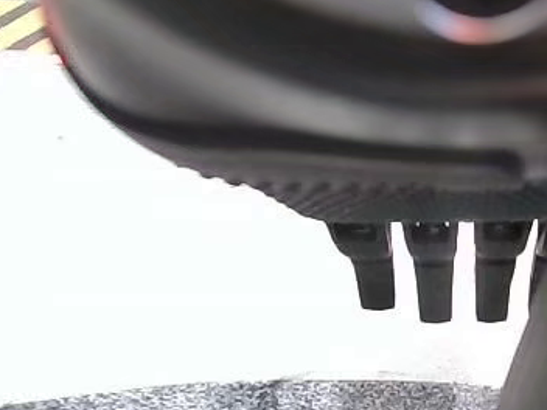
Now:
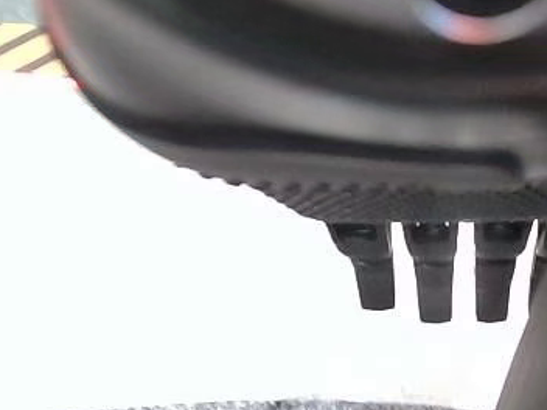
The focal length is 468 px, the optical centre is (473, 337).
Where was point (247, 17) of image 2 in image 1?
on the gripper
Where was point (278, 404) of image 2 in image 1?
[241, 386]
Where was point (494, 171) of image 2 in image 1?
on the gripper
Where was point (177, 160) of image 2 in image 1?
on the gripper
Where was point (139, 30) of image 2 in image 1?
on the gripper
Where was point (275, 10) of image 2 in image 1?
on the gripper
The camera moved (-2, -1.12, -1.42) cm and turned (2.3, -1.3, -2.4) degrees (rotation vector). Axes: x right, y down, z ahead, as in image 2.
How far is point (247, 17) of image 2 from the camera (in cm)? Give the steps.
Match in image 1: it moves with the camera, so can't triangulate
Depth by eye ≈ 4.2 cm
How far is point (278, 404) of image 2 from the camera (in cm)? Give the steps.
Match in image 1: (241, 386)
Lens distortion: small
With the camera's turn undone = (241, 386) rotated by (-2.3, 1.3, 2.4) degrees = (251, 395)
Disparity in x = 251 − 278 = -27 px
Pixels from centre = 251 − 473 = -222 px
Depth = (focal length × move right − pixels from centre × move ahead) ÷ disparity = (468 × (-2) − (-222) × (-1.42)) ÷ (-27) = (-936 − 315.24) ÷ (-27) = -1251.24 ÷ (-27) = 46.3 cm
